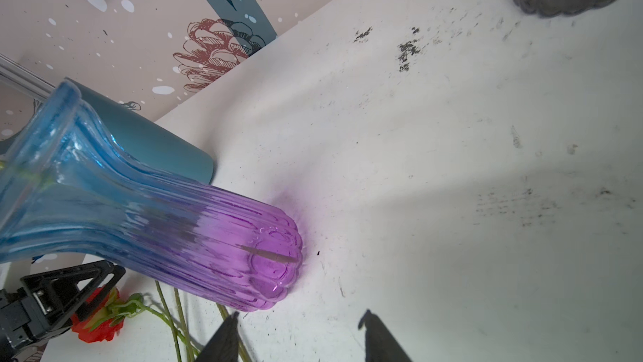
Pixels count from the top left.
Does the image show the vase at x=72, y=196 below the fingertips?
no
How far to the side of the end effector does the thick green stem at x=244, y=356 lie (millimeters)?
left 58
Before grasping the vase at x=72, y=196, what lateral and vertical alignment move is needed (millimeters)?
left 114 / up 31
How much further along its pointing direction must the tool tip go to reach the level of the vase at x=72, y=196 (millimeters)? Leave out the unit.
45
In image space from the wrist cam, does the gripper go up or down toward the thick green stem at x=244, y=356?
down
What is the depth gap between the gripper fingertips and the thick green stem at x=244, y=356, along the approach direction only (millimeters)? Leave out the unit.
89
